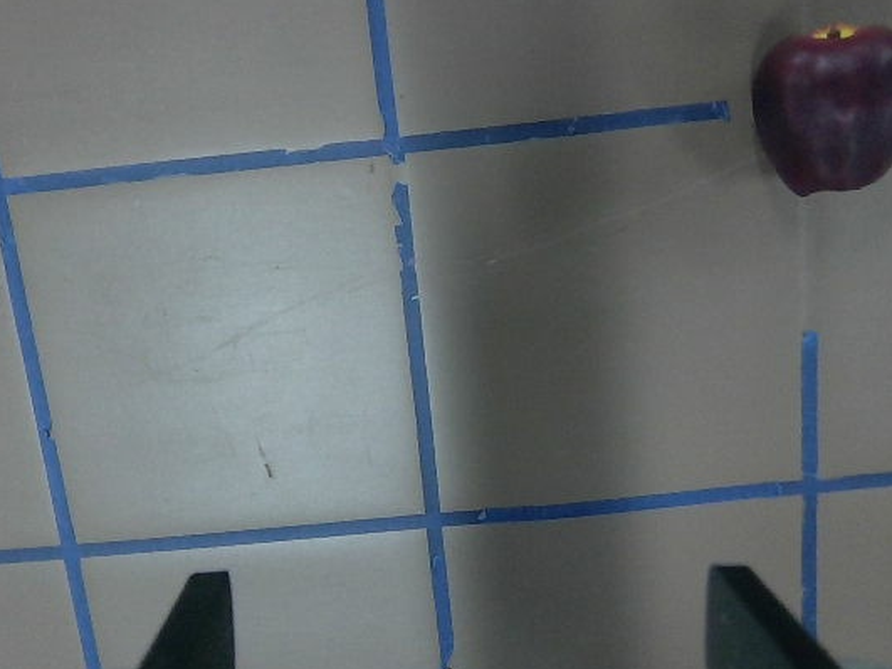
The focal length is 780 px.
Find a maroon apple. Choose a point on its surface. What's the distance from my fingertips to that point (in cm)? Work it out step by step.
Where the fingertips would meet: pixel (464, 585), depth: about 16.0 cm
Maroon apple: pixel (834, 91), depth: about 38.4 cm
Forward = object depth - fingertip depth = 38.4 - 16.0 = 22.4 cm
Right of the fingertips: about 20.0 cm
Down from the fingertips: about -16.3 cm
Total distance = sqrt(forward^2 + right^2 + down^2) = sqrt(22.4^2 + 20.0^2 + (-16.3)^2) = 34.2 cm
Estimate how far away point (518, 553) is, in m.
0.508
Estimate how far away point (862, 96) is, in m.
0.382
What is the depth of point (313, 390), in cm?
48.7
